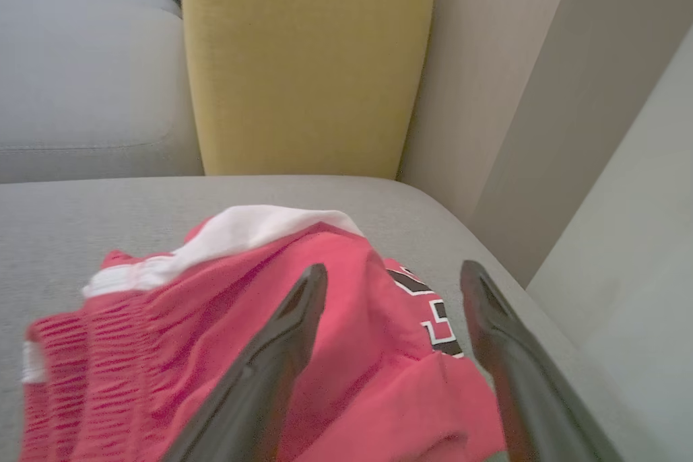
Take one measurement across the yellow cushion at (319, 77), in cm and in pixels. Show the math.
True span ≈ 30.1 cm
Opposite edges: (189, 77), (419, 77)
Span in the image = 419 - 189 = 230 px
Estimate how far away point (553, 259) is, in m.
0.582
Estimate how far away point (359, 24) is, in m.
0.396
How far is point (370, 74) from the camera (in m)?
0.439
